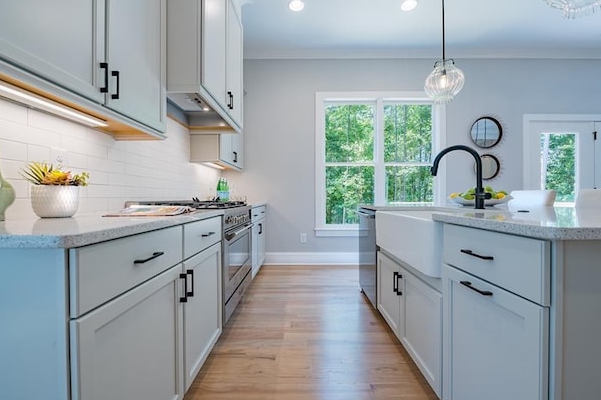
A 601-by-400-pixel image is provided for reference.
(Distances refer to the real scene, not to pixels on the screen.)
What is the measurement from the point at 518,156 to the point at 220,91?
4.22m

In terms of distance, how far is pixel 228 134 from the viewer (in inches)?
125

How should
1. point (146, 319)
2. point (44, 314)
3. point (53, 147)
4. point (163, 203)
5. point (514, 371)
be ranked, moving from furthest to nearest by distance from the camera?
point (163, 203), point (53, 147), point (146, 319), point (514, 371), point (44, 314)

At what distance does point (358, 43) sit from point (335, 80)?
538 mm

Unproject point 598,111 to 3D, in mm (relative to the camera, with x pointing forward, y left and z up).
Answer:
(4280, -4252, 1265)

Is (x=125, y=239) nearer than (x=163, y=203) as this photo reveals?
Yes

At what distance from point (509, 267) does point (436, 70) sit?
2.53 m

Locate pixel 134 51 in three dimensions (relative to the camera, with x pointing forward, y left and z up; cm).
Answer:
(139, 79, 70)

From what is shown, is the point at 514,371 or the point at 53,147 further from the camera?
the point at 53,147

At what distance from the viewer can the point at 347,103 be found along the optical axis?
4.27 m

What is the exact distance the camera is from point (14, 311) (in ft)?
2.25

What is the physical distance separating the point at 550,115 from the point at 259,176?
4222 mm

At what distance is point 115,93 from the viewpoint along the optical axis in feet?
4.06

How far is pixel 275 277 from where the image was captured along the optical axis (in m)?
3.50

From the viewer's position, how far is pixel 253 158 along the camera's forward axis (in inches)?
164

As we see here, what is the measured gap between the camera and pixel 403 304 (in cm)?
176

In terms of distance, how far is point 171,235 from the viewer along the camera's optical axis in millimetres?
1204

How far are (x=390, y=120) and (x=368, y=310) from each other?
282 cm

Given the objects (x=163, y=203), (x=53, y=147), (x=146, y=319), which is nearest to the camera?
(x=146, y=319)

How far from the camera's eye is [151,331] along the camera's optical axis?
106 cm

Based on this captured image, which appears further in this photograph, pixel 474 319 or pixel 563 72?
pixel 563 72

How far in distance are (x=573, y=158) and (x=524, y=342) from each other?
4.89 m

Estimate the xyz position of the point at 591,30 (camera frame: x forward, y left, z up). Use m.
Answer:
(3.77, -3.68, 2.14)
